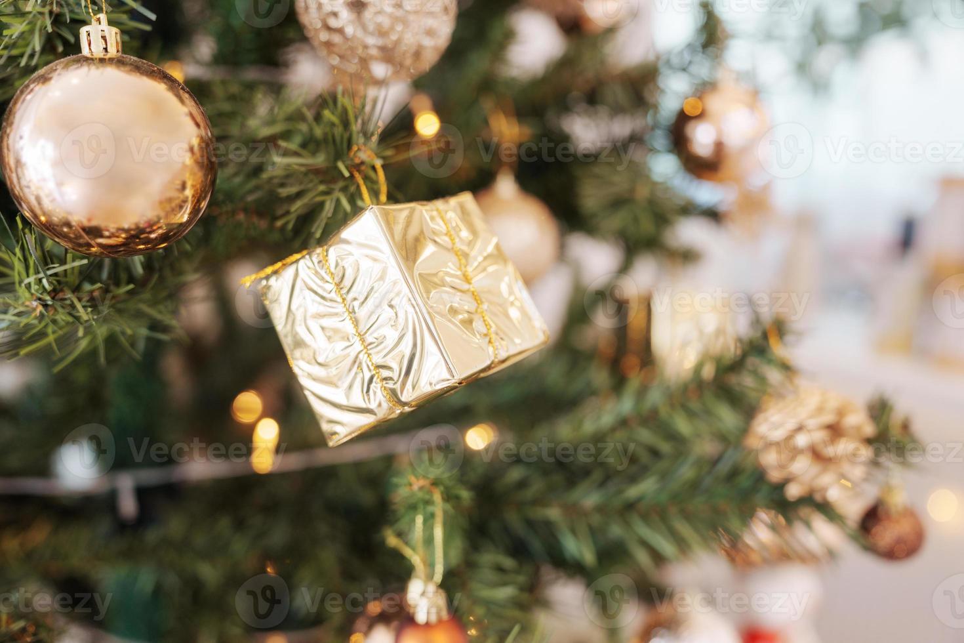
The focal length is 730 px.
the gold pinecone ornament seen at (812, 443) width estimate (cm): 4.1
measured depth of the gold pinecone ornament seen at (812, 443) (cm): 23.5
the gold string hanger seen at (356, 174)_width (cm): 0.8
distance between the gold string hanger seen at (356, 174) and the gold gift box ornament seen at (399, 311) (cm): 4.0
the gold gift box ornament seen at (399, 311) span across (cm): 5.0
